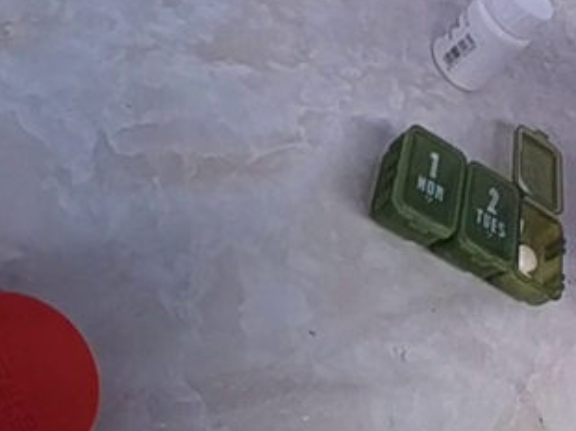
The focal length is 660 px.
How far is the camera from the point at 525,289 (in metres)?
0.25

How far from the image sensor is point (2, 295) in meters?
0.16

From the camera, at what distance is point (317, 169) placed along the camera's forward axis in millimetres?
249

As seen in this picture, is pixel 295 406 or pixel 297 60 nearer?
pixel 295 406

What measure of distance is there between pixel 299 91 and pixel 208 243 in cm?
8.2

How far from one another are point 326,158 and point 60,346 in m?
0.13

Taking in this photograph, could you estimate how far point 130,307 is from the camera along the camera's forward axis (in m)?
0.19

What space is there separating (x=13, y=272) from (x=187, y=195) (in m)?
0.07

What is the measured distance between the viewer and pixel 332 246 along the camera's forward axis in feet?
0.78

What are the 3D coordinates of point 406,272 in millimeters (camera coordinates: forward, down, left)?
(247, 22, -45)

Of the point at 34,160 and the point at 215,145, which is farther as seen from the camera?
the point at 215,145

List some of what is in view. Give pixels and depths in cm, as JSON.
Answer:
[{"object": "small pale pill", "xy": [526, 258], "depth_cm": 25.4}, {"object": "small white bottle", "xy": [489, 30], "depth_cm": 28.0}, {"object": "red cap", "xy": [0, 389], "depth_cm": 15.0}, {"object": "dark green pill box", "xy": [471, 213], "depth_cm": 24.1}]

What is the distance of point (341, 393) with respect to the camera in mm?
214

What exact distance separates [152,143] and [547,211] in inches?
6.59

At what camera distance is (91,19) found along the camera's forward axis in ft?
0.76

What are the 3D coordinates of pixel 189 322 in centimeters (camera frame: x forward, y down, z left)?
(20.1, 3.4, 3.0)

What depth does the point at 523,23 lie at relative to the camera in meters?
0.27

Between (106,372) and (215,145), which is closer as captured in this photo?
(106,372)
